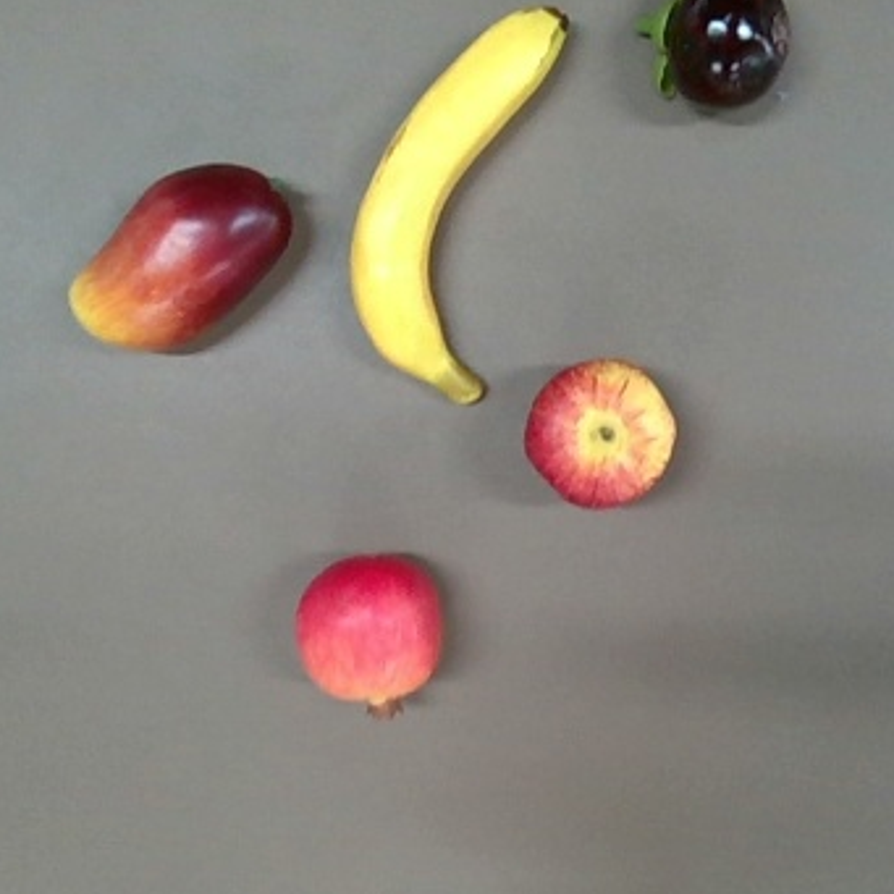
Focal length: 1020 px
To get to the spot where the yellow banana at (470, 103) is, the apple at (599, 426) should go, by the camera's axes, 61 mm left, 154 mm up and 4 mm back.
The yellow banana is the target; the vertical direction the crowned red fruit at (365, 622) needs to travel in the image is up.
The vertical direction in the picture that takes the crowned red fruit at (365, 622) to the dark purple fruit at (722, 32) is up.
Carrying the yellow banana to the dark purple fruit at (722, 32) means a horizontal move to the right in the frame.
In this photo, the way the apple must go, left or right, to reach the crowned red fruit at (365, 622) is left.
